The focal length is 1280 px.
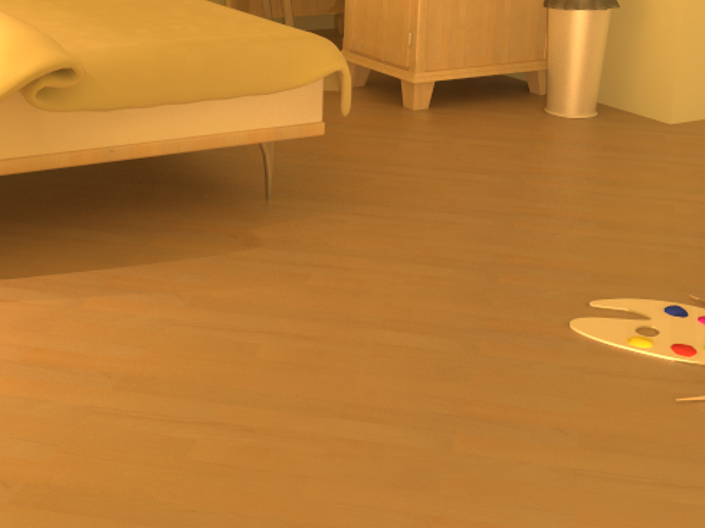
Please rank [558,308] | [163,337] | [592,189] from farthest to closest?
[592,189] → [558,308] → [163,337]

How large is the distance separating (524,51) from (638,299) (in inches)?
78.1

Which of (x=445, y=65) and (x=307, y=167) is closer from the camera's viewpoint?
(x=307, y=167)

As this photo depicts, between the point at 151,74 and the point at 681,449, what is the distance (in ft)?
4.80

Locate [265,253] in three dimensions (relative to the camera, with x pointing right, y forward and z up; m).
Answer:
(-0.20, 2.89, 0.02)

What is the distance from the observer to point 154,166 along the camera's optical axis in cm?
353

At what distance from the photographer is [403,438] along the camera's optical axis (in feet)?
6.87

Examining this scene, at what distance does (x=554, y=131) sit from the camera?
160 inches

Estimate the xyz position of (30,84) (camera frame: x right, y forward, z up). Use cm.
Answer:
(-67, 266, 38)

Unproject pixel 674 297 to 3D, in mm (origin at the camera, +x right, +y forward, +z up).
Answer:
(689, 2730, -70)

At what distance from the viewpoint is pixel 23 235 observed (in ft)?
9.69

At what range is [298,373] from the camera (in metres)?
2.31

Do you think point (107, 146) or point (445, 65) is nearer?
point (107, 146)

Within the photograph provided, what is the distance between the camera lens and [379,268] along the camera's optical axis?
2831 mm

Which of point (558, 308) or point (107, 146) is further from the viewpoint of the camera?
point (107, 146)

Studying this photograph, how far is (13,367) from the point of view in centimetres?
229

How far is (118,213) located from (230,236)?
1.05 feet

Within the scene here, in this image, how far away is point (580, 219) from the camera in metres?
3.22

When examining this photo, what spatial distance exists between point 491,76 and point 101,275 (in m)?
2.49

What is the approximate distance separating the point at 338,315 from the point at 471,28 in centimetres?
203

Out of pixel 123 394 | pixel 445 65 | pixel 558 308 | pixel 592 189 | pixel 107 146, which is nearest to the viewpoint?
pixel 123 394

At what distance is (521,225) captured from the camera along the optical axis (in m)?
3.16

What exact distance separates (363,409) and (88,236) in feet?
3.43
